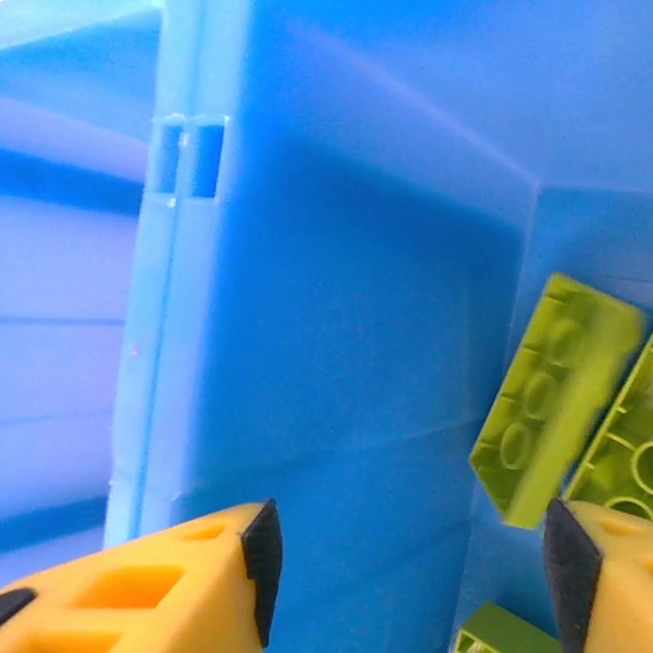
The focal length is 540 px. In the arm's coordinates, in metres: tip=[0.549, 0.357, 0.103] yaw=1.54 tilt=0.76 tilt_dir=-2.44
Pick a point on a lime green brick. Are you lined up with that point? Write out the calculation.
Lime green brick: at (553, 402)
Where the gripper would land if lowered vertically: (527, 473)
Error right in the picture ≈ 0.007 m
Error up in the picture ≈ 0.019 m
Picture right, in the arm's axes = (cos(yaw), sin(yaw)) = (cos(1.54), sin(1.54)) = (0.031, 1.000)
Picture up, in the arm's axes = (-sin(yaw), cos(yaw)) = (-1.000, 0.031)
Move = error right × picture right + error up × picture up = 0.007 × (0.031, 1.000) + 0.019 × (-1.000, 0.031) = (-0.019, 0.008) m
Target = tip + move = (0.549, 0.357) + (-0.019, 0.008) = (0.530, 0.365) m
Length of the move = √((-0.019)² + 0.008²) = 0.021 m
Lined up (within 0.02 m)? 0.021 ≥ 0.02, so no
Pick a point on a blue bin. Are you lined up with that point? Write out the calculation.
Blue bin: at (355, 274)
Where the gripper would land if lowered vertically: (527, 473)
Error right in the picture ≈ -0.015 m
Error up in the picture ≈ 0.048 m
Picture right, in the arm's axes = (cos(yaw), sin(yaw)) = (cos(1.54), sin(1.54)) = (0.031, 1.000)
Picture up, in the arm's axes = (-sin(yaw), cos(yaw)) = (-1.000, 0.031)
Move = error right × picture right + error up × picture up = -0.015 × (0.031, 1.000) + 0.048 × (-1.000, 0.031) = (-0.048, -0.014) m
Target = tip + move = (0.549, 0.357) + (-0.048, -0.014) = (0.501, 0.343) m
Length of the move = √((-0.048)² + (-0.014)²) = 0.050 m
Lined up (within 0.02 m)? 0.050 ≥ 0.02, so no
